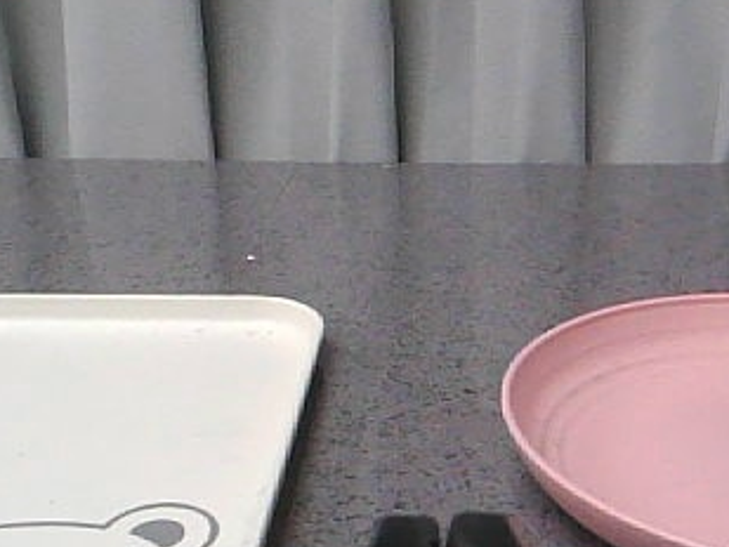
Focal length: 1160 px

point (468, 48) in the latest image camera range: 789 millimeters.
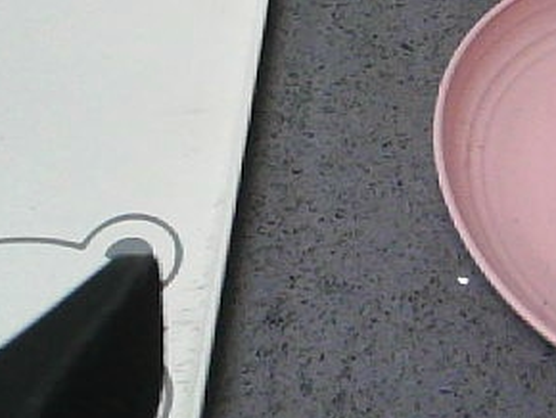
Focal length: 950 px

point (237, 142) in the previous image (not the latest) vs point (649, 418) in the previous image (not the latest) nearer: Point (649, 418) in the previous image (not the latest).
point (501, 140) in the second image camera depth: 358 millimeters.
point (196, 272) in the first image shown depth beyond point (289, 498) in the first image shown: 215 millimeters.
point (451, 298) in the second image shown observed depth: 334 millimeters.
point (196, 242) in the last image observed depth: 347 millimeters.
